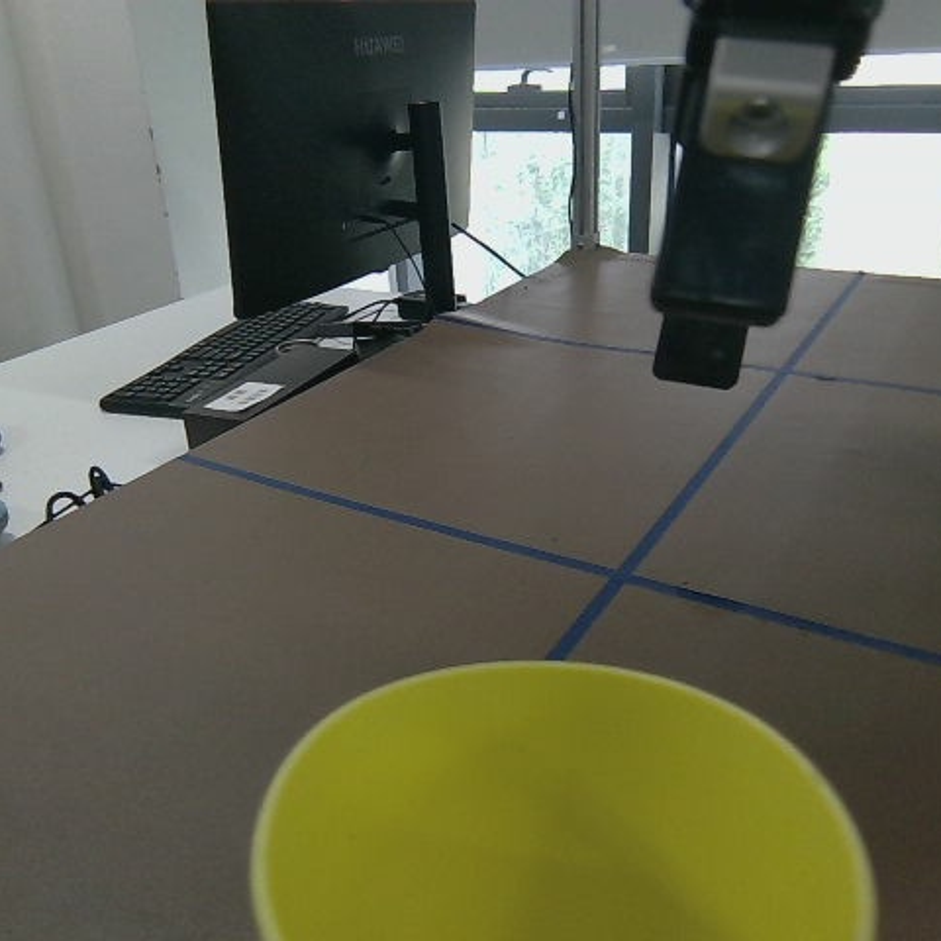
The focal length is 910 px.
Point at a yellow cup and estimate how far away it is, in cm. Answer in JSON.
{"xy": [438, 773], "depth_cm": 16.1}
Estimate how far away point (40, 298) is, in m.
2.39
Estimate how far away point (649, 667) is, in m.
0.49
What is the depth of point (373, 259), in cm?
114.7
